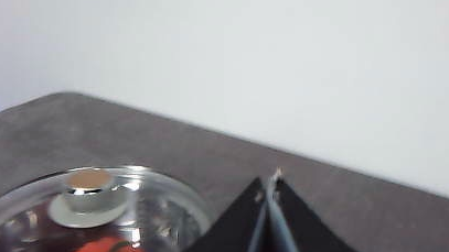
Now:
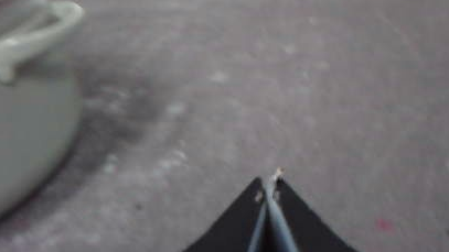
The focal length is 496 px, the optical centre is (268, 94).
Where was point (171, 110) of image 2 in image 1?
out of view
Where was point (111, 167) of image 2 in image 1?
out of view
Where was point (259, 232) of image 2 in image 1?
on the gripper
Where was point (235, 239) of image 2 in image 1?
on the gripper
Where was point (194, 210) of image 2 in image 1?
out of view
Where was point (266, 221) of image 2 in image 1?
on the gripper
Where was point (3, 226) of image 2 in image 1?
out of view
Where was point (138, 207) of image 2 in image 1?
out of view
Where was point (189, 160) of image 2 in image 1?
out of view
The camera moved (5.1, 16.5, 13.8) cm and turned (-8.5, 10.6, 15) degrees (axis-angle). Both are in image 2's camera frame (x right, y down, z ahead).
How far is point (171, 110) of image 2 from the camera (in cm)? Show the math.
Match in image 1: out of view, so can't triangulate
Depth by eye ≈ 44.1 cm
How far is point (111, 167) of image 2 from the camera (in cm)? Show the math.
Match in image 1: out of view, so can't triangulate
Depth by eye ≈ 37.3 cm
